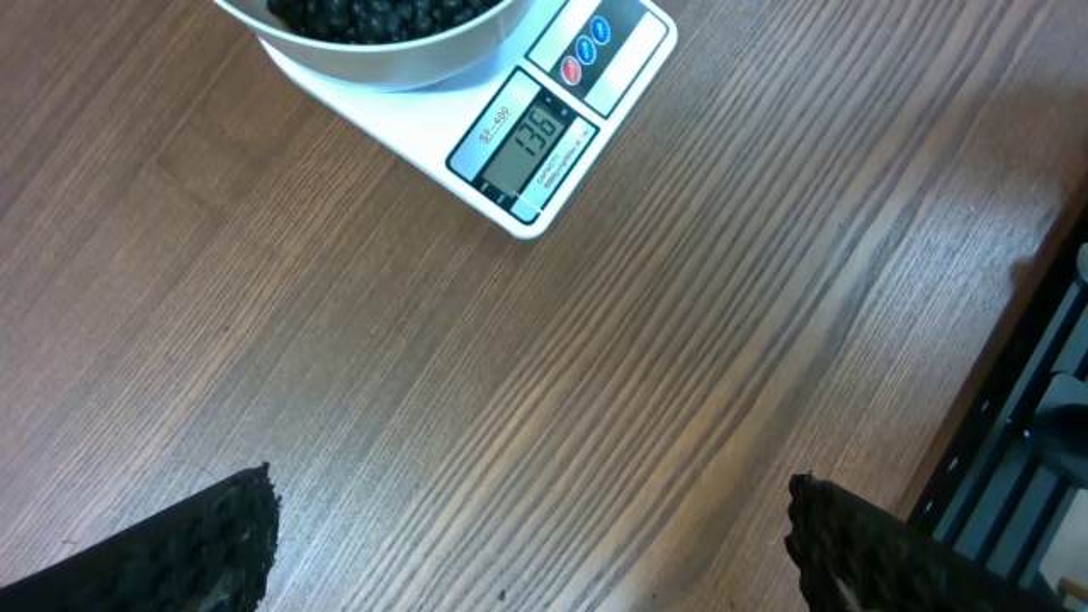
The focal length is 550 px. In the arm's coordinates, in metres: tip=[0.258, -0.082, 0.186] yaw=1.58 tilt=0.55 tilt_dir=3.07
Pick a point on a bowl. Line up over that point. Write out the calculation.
Bowl: at (410, 65)
Spot straight below the gripper: (527, 407)
Offset right in the image ~ -0.049 m
Offset up in the image ~ 0.140 m
Image right, in the arm's axes = (cos(yaw), sin(yaw)) = (cos(1.58), sin(1.58)) = (-0.009, 1.000)
Image up, in the arm's axes = (-sin(yaw), cos(yaw)) = (-1.000, -0.009)
Move = offset right * image right + offset up * image up = -0.049 * (-0.009, 1.000) + 0.140 * (-1.000, -0.009) = (-0.140, -0.050) m
Target = tip + move = (0.258, -0.082) + (-0.140, -0.050) = (0.118, -0.132) m
Length of the move = sqrt((-0.140)**2 + (-0.050)**2) = 0.149 m
Lined up before moving (within 0.02 m)? 0.149 >= 0.02, so no
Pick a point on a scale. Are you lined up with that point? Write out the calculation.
Scale: at (504, 130)
Spot straight below the gripper: (527, 407)
Offset right in the image ~ -0.014 m
Offset up in the image ~ 0.142 m
Image right, in the arm's axes = (cos(yaw), sin(yaw)) = (cos(1.58), sin(1.58)) = (-0.009, 1.000)
Image up, in the arm's axes = (-sin(yaw), cos(yaw)) = (-1.000, -0.009)
Move = offset right * image right + offset up * image up = -0.014 * (-0.009, 1.000) + 0.142 * (-1.000, -0.009) = (-0.142, -0.015) m
Target = tip + move = (0.258, -0.082) + (-0.142, -0.015) = (0.116, -0.097) m
Length of the move = sqrt((-0.142)**2 + (-0.015)**2) = 0.143 m
Lined up (within 0.02 m)? 0.143 >= 0.02, so no
